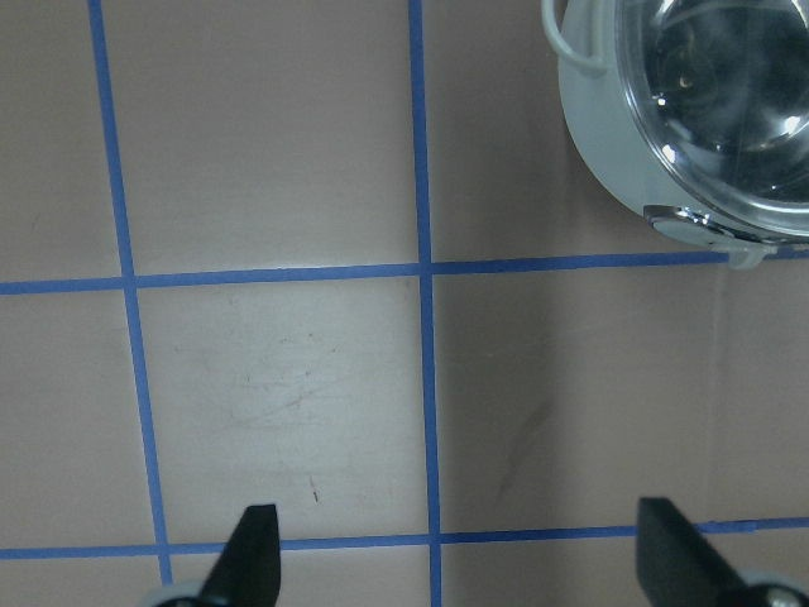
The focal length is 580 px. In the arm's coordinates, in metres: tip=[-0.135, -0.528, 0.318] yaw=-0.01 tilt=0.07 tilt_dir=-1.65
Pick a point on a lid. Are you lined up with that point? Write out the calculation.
Lid: pixel (714, 70)
Where the gripper would land: (425, 307)
Offset right in the image ≈ 0.199 m
Offset up in the image ≈ 0.173 m
Image right, in the arm's axes = (cos(yaw), sin(yaw)) = (cos(-0.01), sin(-0.01)) = (1.000, -0.010)
Image up, in the arm's axes = (-sin(yaw), cos(yaw)) = (0.010, 1.000)
Move = offset right × image right + offset up × image up = 0.199 × (1.000, -0.010) + 0.173 × (0.010, 1.000) = (0.201, 0.171) m
Target = tip + move = (-0.135, -0.528) + (0.201, 0.171) = (0.066, -0.357) m
Length of the move = √(0.201² + 0.171²) = 0.264 m
Lined up (within 0.02 m)? 0.264 ≥ 0.02, so no
